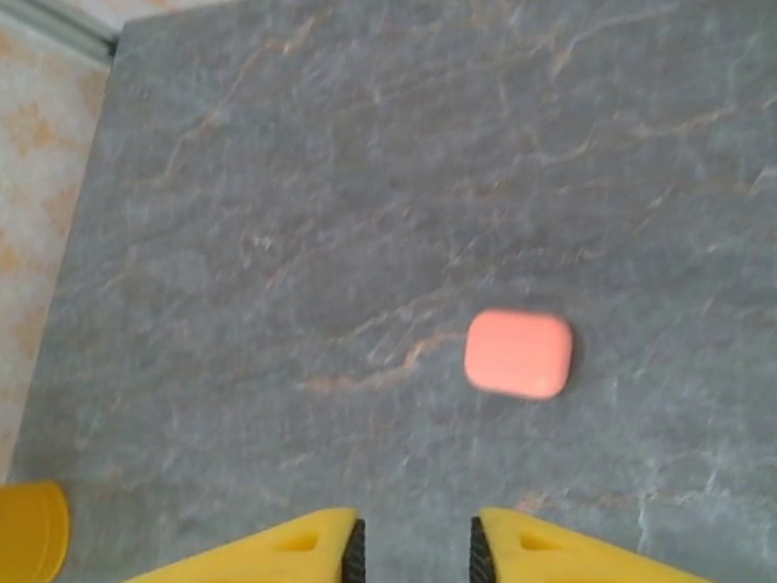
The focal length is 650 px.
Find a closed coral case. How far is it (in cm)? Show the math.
Position in the image: (517, 353)
Opposite edges: (467, 348), (570, 359)
Size in the image = sqrt((570 - 467)^2 + (359 - 348)^2) = 104 px
Actual size: about 5.7 cm
Distance from the camera = focal length * actual size / size in the image = 650 * 5.7 / 104 = 35.6 cm
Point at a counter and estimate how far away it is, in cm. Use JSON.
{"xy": [707, 152], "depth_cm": 33.1}
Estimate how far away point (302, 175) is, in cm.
48.9
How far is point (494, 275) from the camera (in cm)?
38.4
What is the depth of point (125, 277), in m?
0.59
